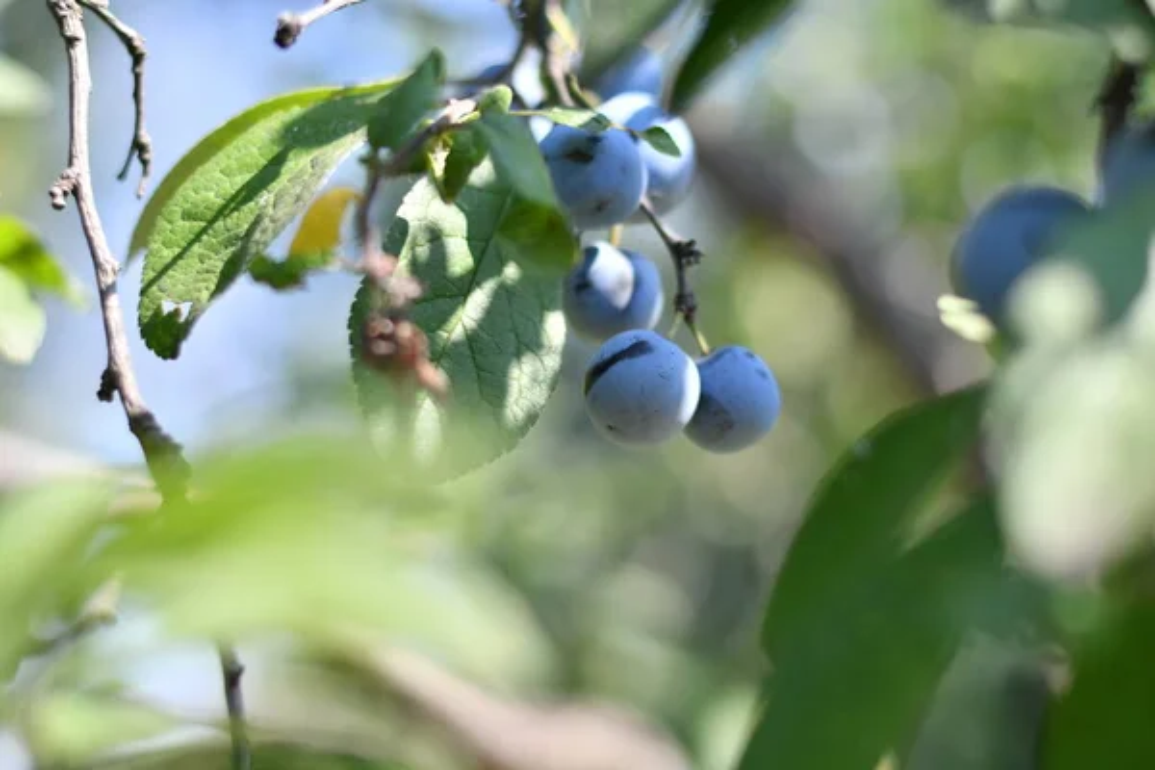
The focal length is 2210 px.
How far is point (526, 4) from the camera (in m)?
0.47
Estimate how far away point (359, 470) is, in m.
0.27
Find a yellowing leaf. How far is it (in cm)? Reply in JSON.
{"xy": [324, 222], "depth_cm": 45.6}
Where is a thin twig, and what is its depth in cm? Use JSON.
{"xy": [680, 274], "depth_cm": 45.8}
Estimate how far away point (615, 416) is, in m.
0.44
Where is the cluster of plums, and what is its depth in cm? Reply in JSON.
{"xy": [632, 283], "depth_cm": 46.2}
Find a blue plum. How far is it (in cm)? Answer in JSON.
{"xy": [1009, 243], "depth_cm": 36.4}
